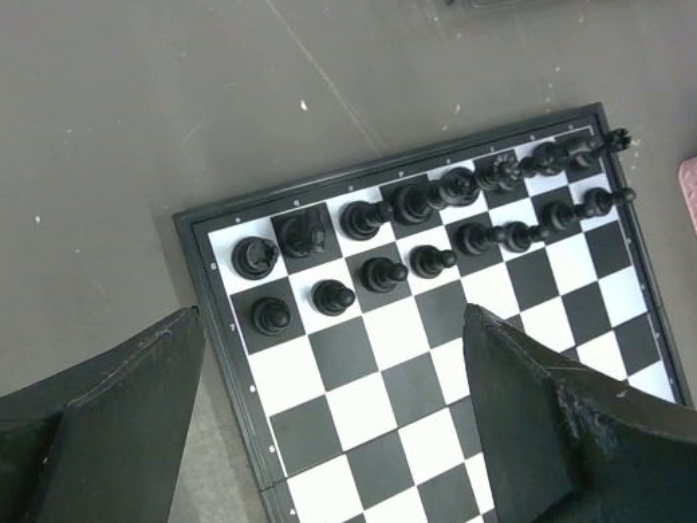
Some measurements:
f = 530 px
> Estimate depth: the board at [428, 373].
32.4 centimeters
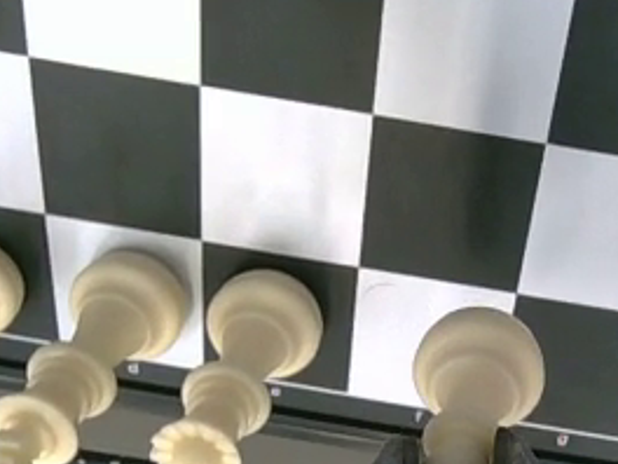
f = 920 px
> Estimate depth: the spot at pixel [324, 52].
18.7 centimeters
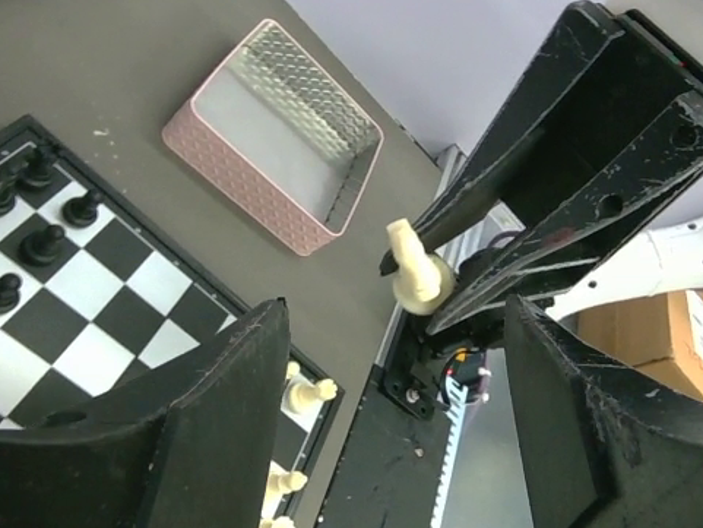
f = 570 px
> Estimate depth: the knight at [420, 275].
20.1 centimeters
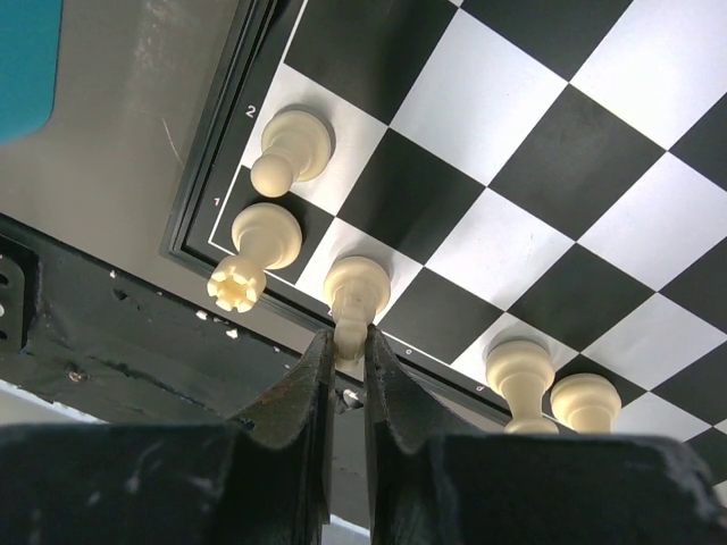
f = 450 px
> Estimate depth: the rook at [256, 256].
13.8 centimeters
